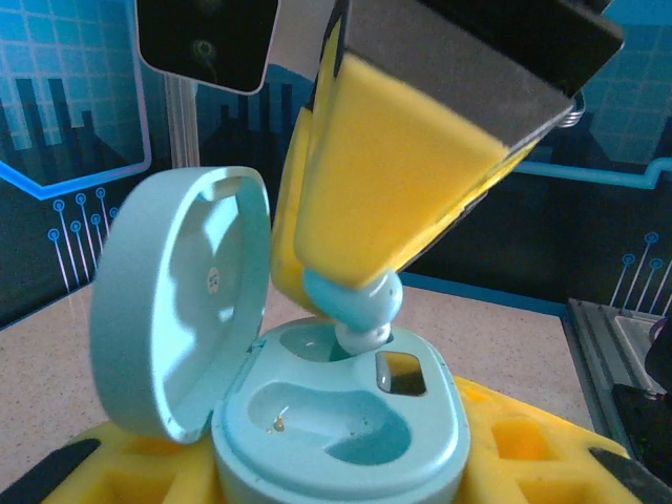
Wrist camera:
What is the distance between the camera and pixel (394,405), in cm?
about 6.3 centimeters
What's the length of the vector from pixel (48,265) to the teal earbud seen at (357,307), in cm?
about 66.7 centimeters
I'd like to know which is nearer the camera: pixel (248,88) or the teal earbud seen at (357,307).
the teal earbud seen at (357,307)
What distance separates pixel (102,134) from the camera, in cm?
about 63.3 centimeters
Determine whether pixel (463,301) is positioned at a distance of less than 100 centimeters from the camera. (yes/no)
yes
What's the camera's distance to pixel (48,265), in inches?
about 23.3 inches
